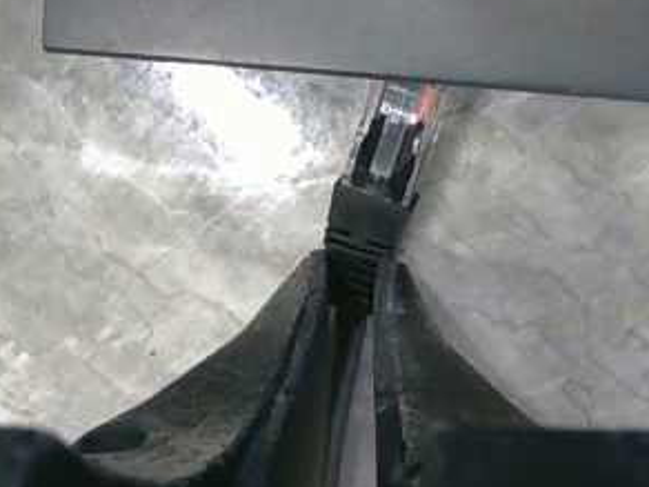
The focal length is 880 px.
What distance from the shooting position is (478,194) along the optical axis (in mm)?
150

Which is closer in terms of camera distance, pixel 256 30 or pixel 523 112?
pixel 256 30

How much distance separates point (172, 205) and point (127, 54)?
0.038 m

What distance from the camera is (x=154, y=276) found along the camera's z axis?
0.540ft

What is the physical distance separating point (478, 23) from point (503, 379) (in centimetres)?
6.7

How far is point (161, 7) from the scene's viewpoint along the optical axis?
12.6 centimetres

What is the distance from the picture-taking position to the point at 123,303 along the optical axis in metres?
0.167

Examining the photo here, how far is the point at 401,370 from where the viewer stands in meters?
0.096

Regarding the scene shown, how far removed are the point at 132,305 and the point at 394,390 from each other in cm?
8.7

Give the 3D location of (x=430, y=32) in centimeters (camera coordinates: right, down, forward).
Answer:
(1.5, -3.0, 12.1)

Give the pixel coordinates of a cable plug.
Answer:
[387,163]

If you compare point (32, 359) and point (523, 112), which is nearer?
point (523, 112)

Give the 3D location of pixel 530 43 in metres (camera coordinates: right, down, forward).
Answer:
(0.029, -0.028, 0.119)

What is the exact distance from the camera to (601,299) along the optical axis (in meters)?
0.150

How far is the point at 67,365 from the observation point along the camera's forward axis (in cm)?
17.1

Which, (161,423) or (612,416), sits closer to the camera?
(161,423)

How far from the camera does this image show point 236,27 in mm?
125

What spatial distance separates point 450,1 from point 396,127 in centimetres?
2.8
